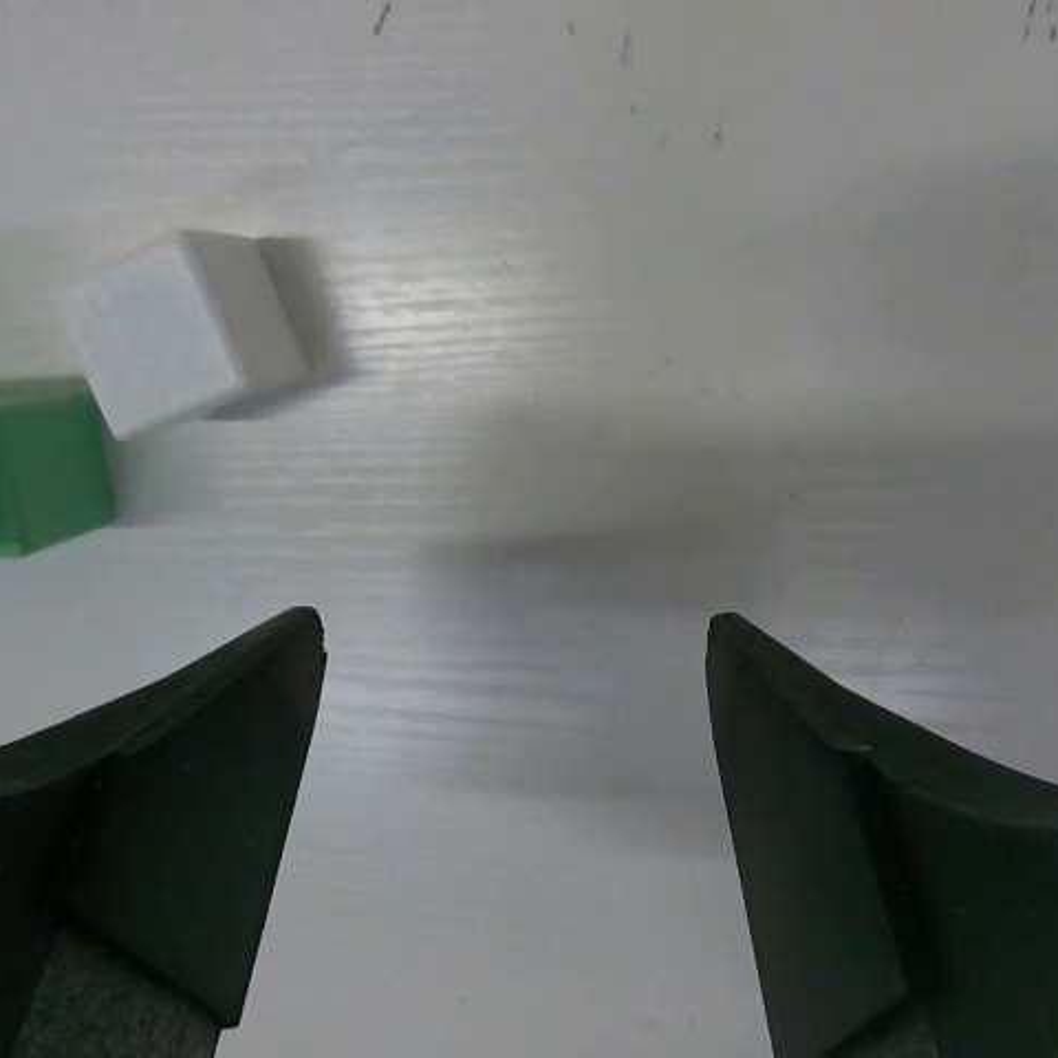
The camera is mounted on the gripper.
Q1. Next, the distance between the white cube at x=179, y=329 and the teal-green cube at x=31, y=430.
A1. Straight line: 1.6 in.

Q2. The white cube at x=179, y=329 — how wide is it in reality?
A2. Around 1.5 in across.

